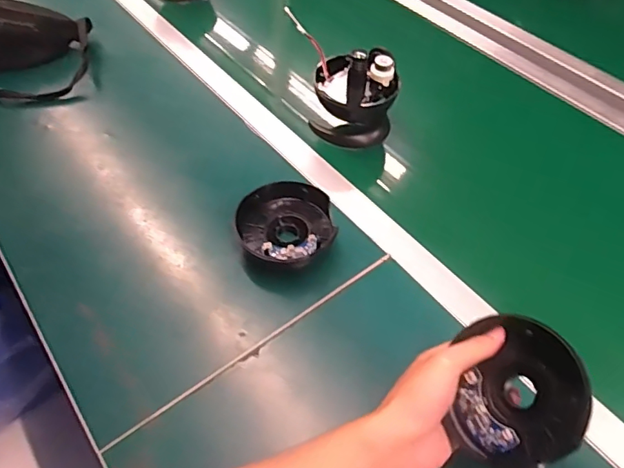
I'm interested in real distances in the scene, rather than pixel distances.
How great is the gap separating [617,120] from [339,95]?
0.428m

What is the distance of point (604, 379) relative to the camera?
31.70 inches

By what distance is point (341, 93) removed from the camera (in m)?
0.702

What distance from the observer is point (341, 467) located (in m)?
0.374

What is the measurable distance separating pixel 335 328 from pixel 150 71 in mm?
533

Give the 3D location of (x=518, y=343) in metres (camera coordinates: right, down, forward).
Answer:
(0.171, 0.091, 0.412)

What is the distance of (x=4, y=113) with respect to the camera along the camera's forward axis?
2.383 feet

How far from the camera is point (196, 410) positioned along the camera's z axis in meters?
0.477

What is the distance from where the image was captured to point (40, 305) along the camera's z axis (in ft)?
1.841

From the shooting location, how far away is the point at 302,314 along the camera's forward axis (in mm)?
537

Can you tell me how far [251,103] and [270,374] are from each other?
1.456 feet

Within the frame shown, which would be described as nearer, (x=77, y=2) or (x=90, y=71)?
(x=90, y=71)

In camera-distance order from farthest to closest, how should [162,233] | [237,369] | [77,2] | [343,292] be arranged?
[77,2] → [162,233] → [343,292] → [237,369]

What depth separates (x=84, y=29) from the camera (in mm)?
803

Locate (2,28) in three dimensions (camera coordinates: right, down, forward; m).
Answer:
(-0.439, -0.294, 0.726)

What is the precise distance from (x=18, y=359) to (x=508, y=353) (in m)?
0.694

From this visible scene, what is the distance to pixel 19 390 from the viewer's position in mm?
817

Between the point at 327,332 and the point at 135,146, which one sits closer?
the point at 327,332

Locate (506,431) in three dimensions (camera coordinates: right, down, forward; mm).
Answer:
(155, 157, 400)

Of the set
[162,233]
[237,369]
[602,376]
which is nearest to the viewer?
[237,369]

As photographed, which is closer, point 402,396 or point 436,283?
point 402,396

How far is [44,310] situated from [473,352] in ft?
1.470

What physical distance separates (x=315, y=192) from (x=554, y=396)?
33.4cm
